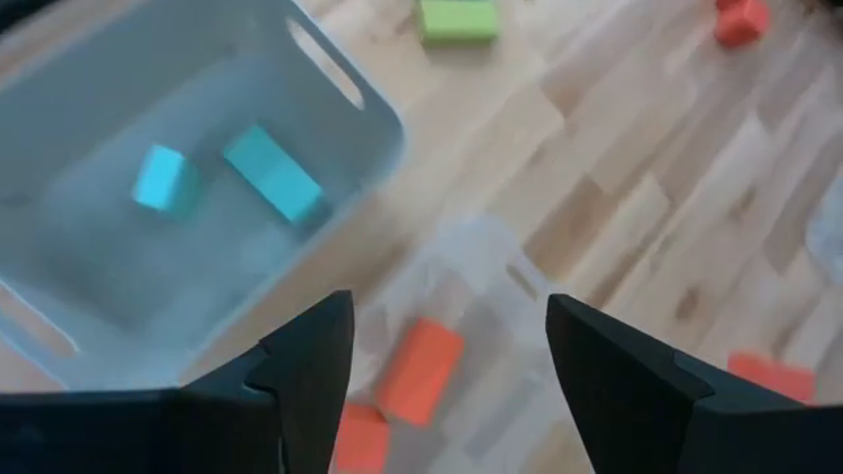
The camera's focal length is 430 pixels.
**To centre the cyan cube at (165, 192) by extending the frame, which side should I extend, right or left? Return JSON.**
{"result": "left"}

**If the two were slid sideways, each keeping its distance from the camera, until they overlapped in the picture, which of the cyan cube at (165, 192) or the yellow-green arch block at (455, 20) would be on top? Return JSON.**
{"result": "the cyan cube"}

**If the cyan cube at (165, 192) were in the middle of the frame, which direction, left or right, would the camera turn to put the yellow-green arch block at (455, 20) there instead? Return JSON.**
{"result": "right"}

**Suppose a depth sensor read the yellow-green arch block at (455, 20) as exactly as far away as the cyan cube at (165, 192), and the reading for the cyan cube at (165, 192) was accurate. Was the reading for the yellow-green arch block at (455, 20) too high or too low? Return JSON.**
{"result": "too low"}

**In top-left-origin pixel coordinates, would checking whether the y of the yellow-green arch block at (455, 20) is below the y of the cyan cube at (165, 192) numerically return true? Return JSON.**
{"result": "yes"}

